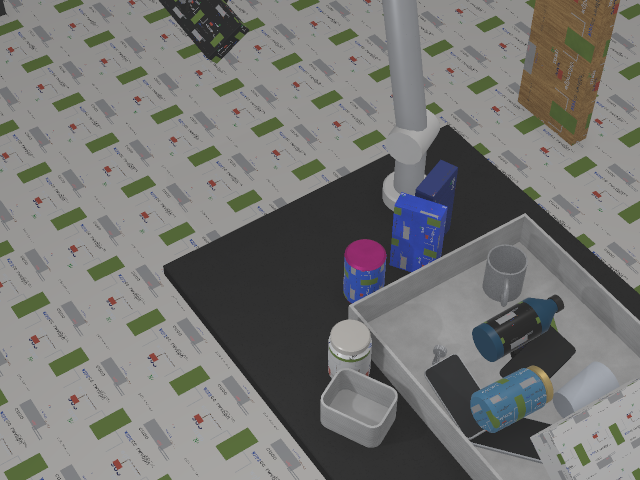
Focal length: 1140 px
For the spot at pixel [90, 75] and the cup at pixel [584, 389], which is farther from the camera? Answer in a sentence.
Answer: It would be the spot at pixel [90, 75].
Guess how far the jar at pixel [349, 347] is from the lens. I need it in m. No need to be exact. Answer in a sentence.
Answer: The camera is 1.9 meters from the jar at pixel [349, 347].
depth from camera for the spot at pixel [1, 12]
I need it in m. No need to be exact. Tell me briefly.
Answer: Around 3.6 meters.
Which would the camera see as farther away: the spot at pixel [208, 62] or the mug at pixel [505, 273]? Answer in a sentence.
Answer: The spot at pixel [208, 62] lies farther out.
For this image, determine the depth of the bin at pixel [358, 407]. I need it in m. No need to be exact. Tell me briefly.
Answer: Close to 1.9 meters.
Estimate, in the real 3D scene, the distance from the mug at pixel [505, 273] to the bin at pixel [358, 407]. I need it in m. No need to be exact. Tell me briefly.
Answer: approx 0.4 meters
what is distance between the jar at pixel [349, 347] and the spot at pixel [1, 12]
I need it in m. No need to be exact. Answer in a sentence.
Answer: I get 2.2 meters.
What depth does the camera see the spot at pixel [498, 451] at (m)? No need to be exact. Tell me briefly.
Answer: 1.9 meters.
